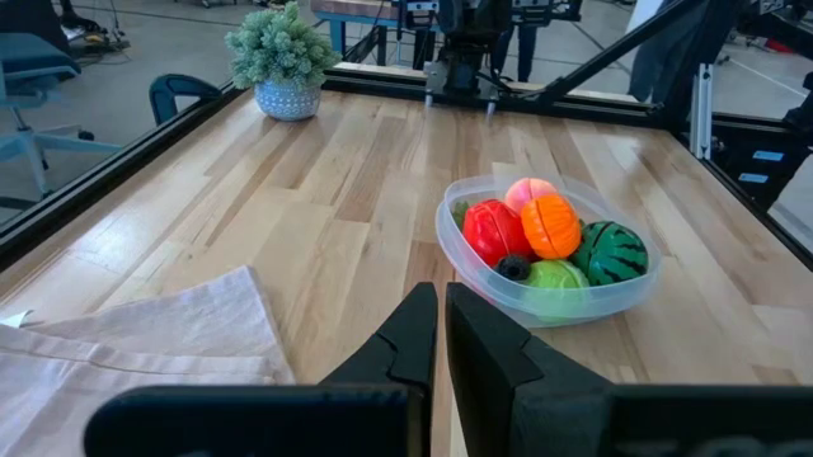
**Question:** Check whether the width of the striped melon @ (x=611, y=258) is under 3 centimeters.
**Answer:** no

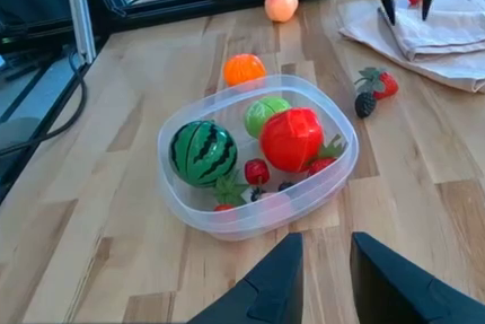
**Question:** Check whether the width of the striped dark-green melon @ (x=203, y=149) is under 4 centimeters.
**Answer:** no

